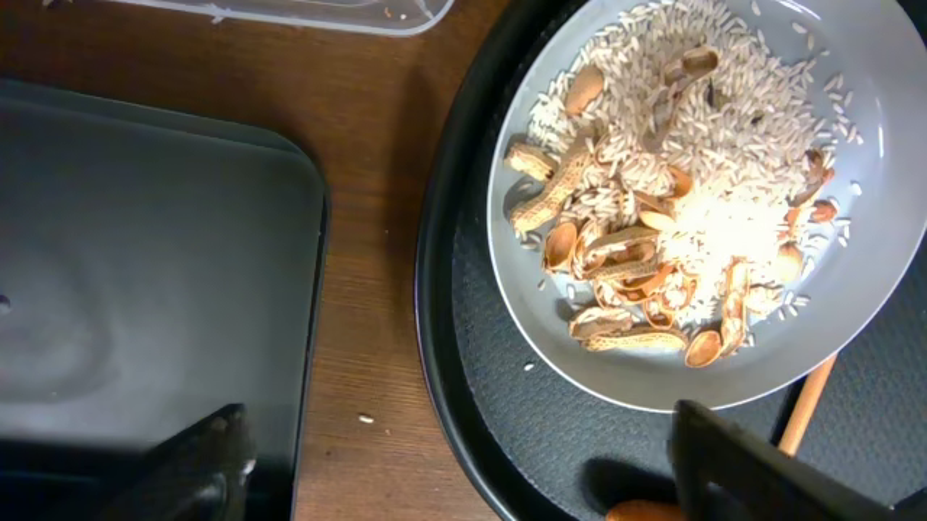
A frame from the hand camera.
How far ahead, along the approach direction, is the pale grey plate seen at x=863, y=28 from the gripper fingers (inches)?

5.2 in

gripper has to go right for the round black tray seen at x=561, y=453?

yes

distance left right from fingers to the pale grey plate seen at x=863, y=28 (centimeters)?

right 15.5 cm

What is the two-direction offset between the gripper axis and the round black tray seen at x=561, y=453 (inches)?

right 2.0 in and down 4.7 in

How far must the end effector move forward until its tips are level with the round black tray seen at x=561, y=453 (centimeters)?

10.0 cm

